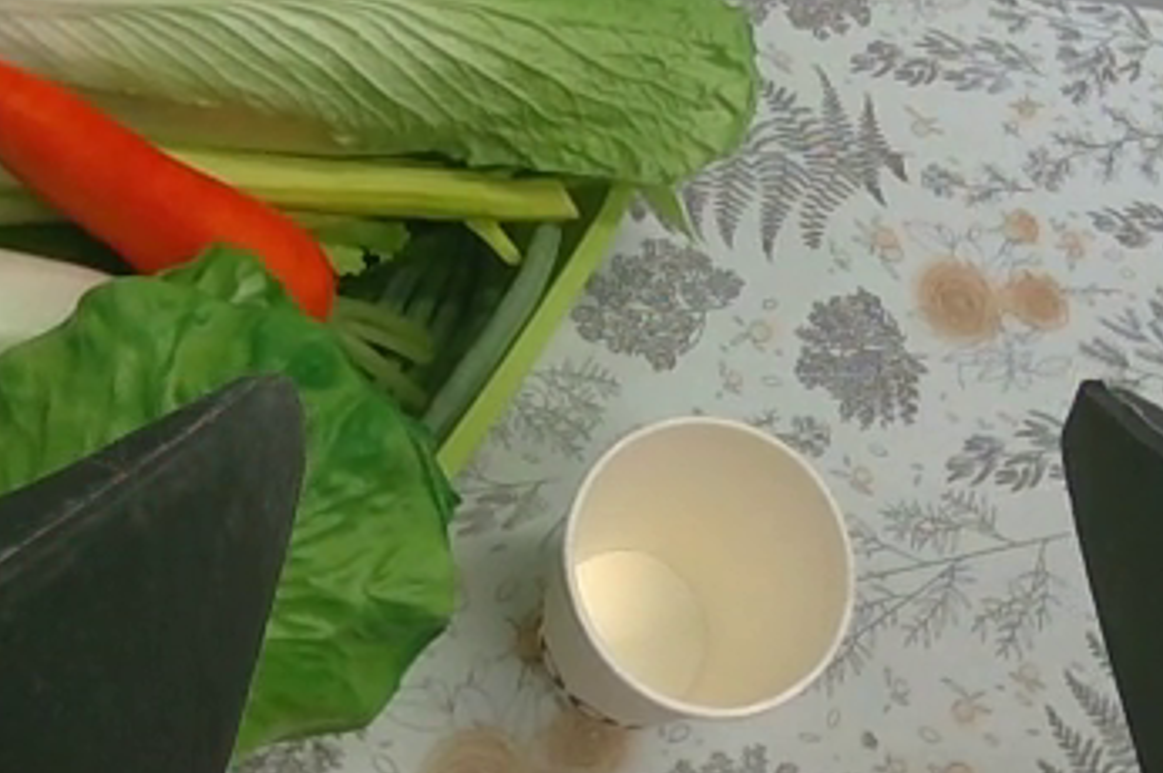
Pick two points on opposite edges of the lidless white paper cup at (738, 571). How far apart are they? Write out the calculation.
Real span: about 9.2 cm
Endpoints: (549, 571), (852, 571)
Apparent span = 852 - 549 = 303 px
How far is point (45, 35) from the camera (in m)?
0.36
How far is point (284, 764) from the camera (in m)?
0.42
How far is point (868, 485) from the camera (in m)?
0.53
